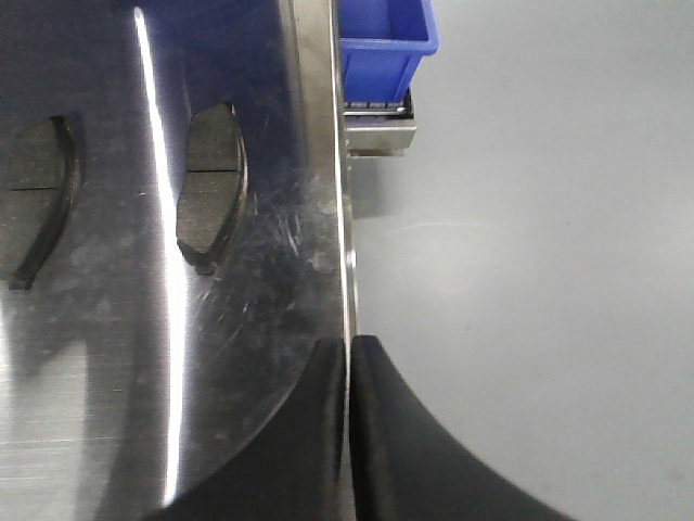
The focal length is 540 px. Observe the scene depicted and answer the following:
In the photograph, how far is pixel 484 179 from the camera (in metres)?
1.173

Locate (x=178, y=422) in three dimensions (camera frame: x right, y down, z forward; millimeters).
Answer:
(-86, 92, 279)

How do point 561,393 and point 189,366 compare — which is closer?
point 189,366

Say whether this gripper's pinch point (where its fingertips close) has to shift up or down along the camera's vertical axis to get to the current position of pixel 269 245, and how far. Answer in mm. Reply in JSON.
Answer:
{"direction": "up", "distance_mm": 29}

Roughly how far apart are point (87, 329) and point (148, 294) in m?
0.036

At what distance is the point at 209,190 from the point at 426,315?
788mm

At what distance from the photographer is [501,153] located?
120.3cm

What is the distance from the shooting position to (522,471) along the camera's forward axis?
0.885m

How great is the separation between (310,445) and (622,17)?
5.429 ft

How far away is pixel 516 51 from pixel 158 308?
1268 mm

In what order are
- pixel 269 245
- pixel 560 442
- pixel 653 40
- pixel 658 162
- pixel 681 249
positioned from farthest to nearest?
1. pixel 653 40
2. pixel 658 162
3. pixel 681 249
4. pixel 560 442
5. pixel 269 245

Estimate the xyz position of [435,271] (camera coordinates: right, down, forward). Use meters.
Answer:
(0.182, 0.056, 1.082)

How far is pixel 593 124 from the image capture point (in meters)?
1.254

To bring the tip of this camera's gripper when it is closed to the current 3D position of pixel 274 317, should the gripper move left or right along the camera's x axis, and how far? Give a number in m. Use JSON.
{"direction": "left", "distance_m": 0.039}

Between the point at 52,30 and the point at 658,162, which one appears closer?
the point at 52,30

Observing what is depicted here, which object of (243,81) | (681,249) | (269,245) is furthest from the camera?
(681,249)

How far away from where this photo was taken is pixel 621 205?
1.166m

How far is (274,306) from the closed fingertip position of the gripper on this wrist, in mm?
182

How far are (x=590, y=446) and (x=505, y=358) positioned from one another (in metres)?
0.208

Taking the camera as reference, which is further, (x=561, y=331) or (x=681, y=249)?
(x=681, y=249)

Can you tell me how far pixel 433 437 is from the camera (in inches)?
3.08

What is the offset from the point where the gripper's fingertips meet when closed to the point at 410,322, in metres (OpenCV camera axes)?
(0.126, 0.122, 0.917)

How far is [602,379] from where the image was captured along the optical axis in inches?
39.96

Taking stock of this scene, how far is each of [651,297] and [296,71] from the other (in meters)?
1.003

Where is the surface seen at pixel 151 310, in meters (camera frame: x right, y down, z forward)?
(-0.108, 0.037, 0.299)

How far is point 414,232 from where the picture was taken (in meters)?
1.114

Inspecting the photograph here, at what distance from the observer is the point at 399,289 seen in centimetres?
106.3
